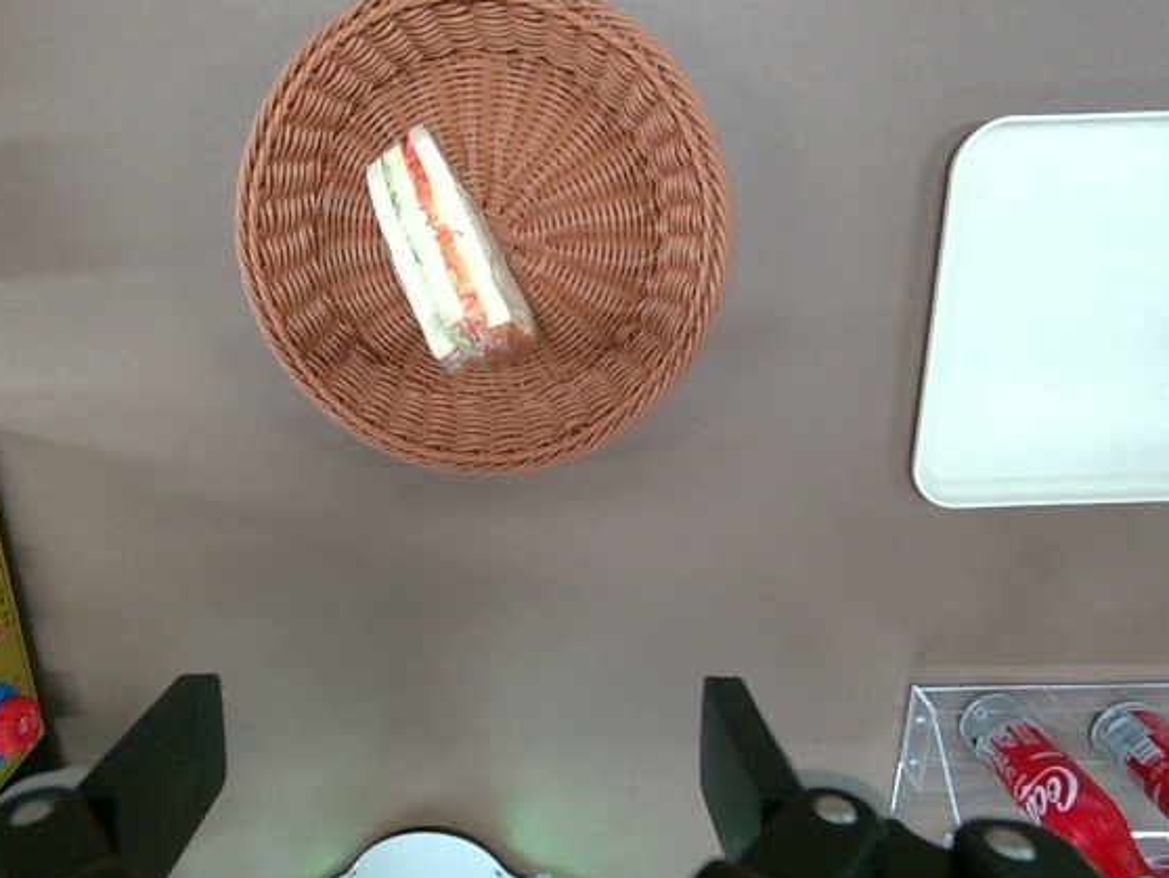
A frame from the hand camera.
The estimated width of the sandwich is 5.7 centimeters.
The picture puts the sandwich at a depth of 44.0 centimeters.
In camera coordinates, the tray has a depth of 54.8 centimeters.
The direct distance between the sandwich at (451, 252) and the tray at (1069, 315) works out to 42.3 centimeters.
